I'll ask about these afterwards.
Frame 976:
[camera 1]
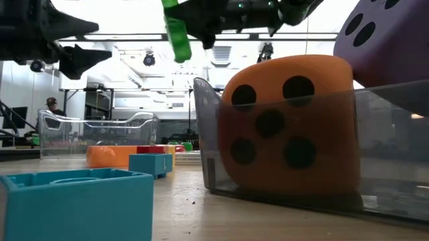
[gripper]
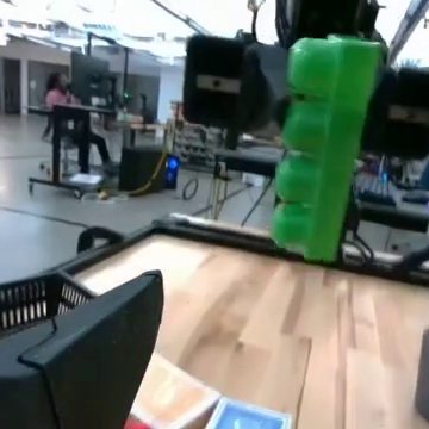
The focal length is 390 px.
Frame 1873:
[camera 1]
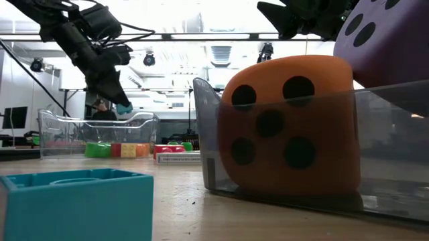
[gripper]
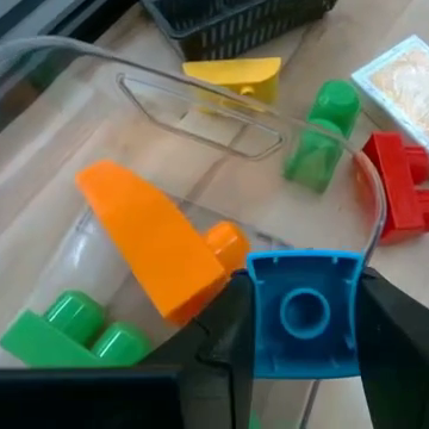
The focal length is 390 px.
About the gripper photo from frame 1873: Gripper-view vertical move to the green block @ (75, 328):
down
